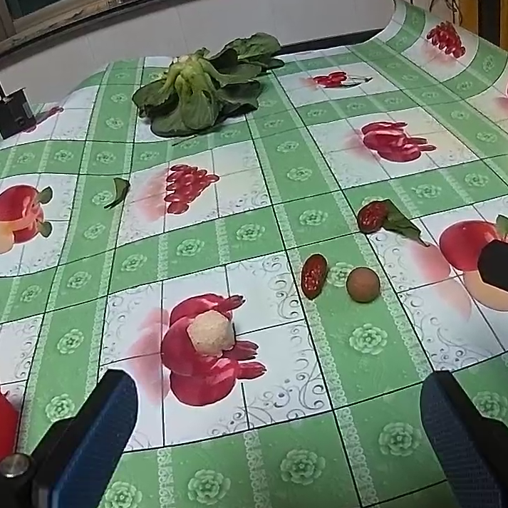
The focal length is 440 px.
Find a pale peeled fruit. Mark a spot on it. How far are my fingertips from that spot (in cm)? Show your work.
Where the fingertips would meet: pixel (278, 372), depth ≈ 13.1 cm
Pale peeled fruit: pixel (211, 332), depth ≈ 25.5 cm
Forward = object depth - fingertip depth = 25.5 - 13.1 = 12.4 cm
Right of the fingertips ≈ -4.0 cm
Down from the fingertips ≈ 0.9 cm
Total distance = √(forward² + right² + down²) = √(12.4² + (-4.0)² + 0.9²) = 13.1 cm
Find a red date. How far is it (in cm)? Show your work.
Pixel: (314, 275)
Opposite edges: (307, 299), (319, 254)
Span in the image = √((319 - 307)² + (299 - 254)²) = 47 px
True span ≈ 3.1 cm
Depth = focal length · true span / span in the image = 440 · 3.1 / 47 = 29.0 cm
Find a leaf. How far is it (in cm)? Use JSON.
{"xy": [397, 219], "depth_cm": 33.0}
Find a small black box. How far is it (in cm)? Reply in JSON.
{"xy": [11, 112], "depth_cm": 50.9}
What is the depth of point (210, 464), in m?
0.210
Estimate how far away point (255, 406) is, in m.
0.233
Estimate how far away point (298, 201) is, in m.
0.368
